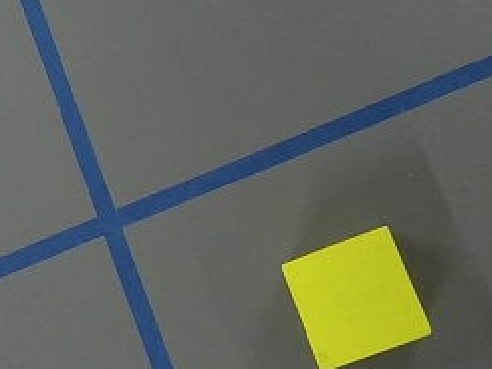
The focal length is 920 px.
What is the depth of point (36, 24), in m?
0.51
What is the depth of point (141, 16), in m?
0.50
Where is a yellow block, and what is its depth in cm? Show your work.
Pixel: (354, 292)
Opposite edges: (336, 245), (376, 353)
Span in the image = √((376 − 336)² + (353 − 245)²) = 115 px
Real span ≈ 4.8 cm
Distance = focal length × real span / span in the image = 920 × 4.8 / 115 = 38.4 cm
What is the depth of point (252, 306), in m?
0.46
